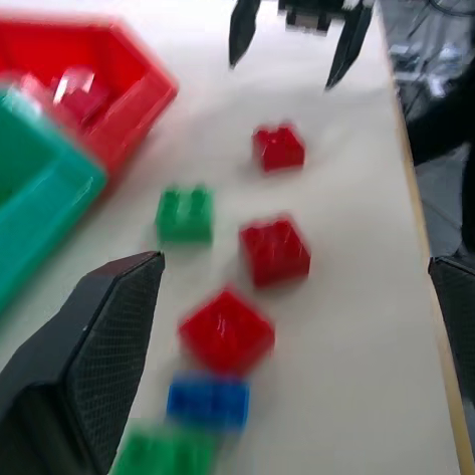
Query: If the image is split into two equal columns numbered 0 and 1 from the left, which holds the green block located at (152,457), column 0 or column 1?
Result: column 0
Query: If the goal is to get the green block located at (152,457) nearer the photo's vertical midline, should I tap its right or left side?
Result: left
